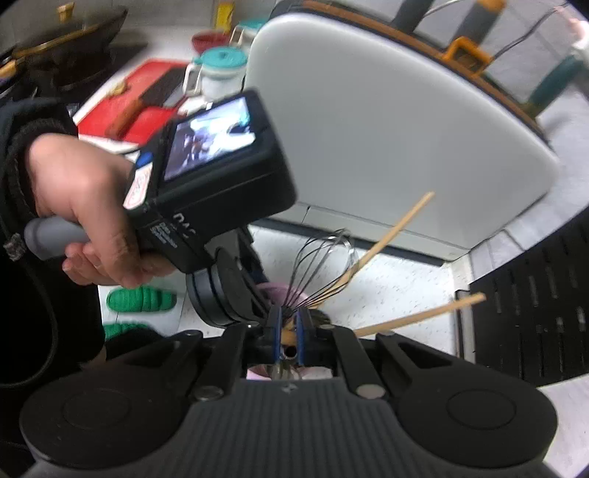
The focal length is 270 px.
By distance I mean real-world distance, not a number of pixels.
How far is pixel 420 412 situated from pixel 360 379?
0.059 feet

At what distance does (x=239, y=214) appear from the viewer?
117 millimetres

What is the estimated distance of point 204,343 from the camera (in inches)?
3.26

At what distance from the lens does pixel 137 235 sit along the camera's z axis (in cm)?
14.0

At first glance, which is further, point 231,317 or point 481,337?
point 481,337

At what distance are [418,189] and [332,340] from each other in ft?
0.822

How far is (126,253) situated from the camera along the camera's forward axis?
0.130 m

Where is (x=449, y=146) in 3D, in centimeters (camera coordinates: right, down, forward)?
(15.1, -9.6, 21.9)

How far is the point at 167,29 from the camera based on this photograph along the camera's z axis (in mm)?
594

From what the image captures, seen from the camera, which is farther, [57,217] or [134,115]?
[134,115]

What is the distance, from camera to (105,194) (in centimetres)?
11.5

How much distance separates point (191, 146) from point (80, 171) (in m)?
0.065

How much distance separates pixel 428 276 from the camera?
0.411m

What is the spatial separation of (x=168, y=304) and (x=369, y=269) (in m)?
0.879

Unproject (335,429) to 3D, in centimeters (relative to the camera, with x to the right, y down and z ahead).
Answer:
(0.9, 3.5, 4.4)

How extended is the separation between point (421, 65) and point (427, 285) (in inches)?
13.31

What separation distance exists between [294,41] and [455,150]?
0.178m

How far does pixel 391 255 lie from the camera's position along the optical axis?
410 mm

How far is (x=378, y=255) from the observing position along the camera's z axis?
0.406m

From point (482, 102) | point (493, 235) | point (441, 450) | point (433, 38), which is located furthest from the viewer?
point (493, 235)

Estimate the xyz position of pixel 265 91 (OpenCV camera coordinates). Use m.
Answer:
(-0.021, -0.127, 0.199)

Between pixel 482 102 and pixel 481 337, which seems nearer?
pixel 482 102

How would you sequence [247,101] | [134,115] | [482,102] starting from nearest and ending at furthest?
[247,101], [482,102], [134,115]
